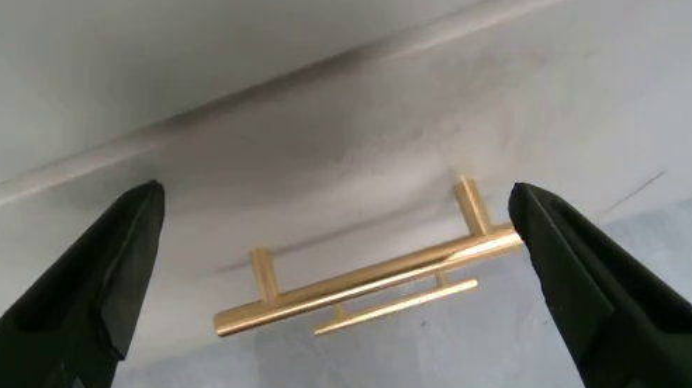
estimated depth of the surface at x=303, y=373: 61cm
estimated depth of the surface at x=471, y=302: 60cm
estimated depth of the surface at x=453, y=338: 59cm
